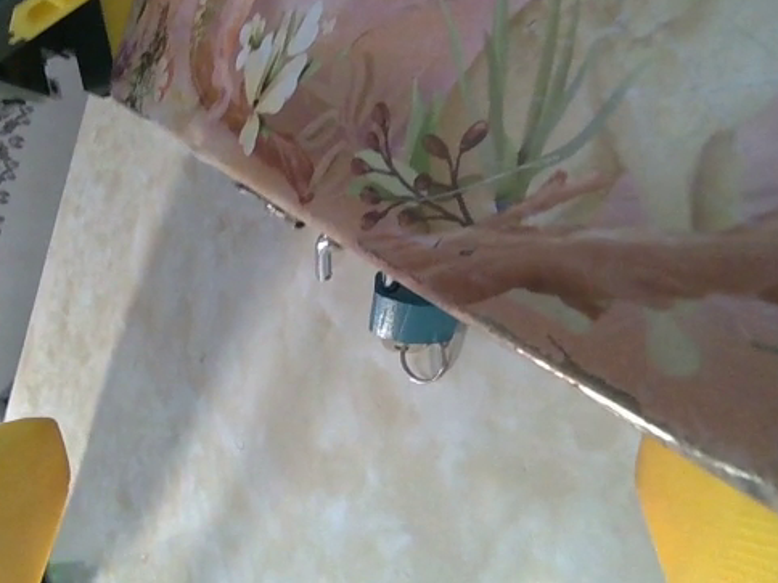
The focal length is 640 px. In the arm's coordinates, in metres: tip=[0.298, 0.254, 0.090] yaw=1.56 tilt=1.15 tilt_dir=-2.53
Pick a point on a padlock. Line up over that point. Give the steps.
Padlock: pixel (412, 318)
Spot straight below the gripper: (637, 452)
Error right in the image ≈ -0.039 m
Error up in the image ≈ 0.033 m
Image right, in the arm's axes = (cos(yaw), sin(yaw)) = (cos(1.56), sin(1.56)) = (0.011, 1.000)
Image up, in the arm's axes = (-sin(yaw), cos(yaw)) = (-1.000, 0.011)
Move = error right * image right + error up * image up = -0.039 * (0.011, 1.000) + 0.033 * (-1.000, 0.011) = (-0.033, -0.039) m
New position = tip + move = (0.298, 0.254) + (-0.033, -0.039) = (0.265, 0.215) m
Length of the move = sqrt((-0.033)^2 + (-0.039)^2) = 0.051 m
Lined up before moving (within 0.02 m)? 0.051 >= 0.02, so no
